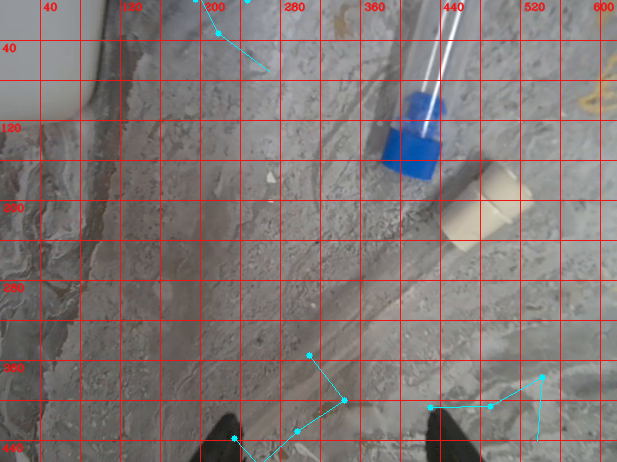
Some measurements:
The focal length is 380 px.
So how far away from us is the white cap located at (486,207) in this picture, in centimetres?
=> The white cap located at (486,207) sits 10.3 cm from the camera.
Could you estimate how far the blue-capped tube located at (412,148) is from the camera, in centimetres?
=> The distance from the camera to the blue-capped tube located at (412,148) is 10.0 cm.
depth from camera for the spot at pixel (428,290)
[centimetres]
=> Seen from the camera, the spot at pixel (428,290) lies at a depth of 12.4 cm.
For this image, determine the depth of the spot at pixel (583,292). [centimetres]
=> The spot at pixel (583,292) appears at a camera distance of 10.7 cm.
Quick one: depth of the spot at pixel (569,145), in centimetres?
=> From the lens, the spot at pixel (569,145) is about 9.7 cm away.
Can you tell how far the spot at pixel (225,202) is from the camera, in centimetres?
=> The range from the camera to the spot at pixel (225,202) is 14.2 cm.
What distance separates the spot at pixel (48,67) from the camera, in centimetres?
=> In camera coordinates, the spot at pixel (48,67) has a depth of 11.9 cm.
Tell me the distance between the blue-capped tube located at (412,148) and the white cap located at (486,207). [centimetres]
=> The straight-line distance between the blue-capped tube located at (412,148) and the white cap located at (486,207) is 2.6 cm.
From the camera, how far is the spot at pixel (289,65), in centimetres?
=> From the viewpoint of this photo, the spot at pixel (289,65) is 11.9 cm away.
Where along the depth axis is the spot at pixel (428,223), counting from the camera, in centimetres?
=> Along the camera's viewing axis, the spot at pixel (428,223) is 11.7 cm out.
